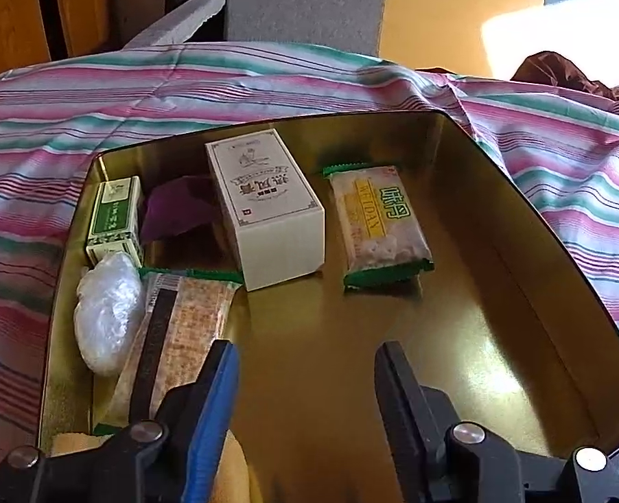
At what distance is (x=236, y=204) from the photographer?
0.237 m

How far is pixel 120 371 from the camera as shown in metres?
0.193

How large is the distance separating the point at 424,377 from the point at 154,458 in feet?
0.595

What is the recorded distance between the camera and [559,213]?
12.19 inches

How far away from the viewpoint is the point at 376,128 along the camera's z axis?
0.320m

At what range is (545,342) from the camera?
234mm

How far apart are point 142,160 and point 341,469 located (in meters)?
0.246

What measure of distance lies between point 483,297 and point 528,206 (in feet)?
0.217

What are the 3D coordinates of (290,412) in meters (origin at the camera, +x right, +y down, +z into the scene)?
(-0.010, 0.083, 0.206)

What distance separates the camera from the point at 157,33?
64.3 cm

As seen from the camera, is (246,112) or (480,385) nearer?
(480,385)

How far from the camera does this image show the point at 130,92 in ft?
1.438

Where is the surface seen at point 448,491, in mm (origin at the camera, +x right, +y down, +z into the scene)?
(25, 43, 64)

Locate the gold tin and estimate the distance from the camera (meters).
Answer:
(534, 268), 0.245 meters

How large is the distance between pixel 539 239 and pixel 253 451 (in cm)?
20.6

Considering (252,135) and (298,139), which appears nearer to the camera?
(252,135)

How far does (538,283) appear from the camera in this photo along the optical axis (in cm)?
24.2

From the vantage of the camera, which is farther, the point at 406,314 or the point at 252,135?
the point at 252,135
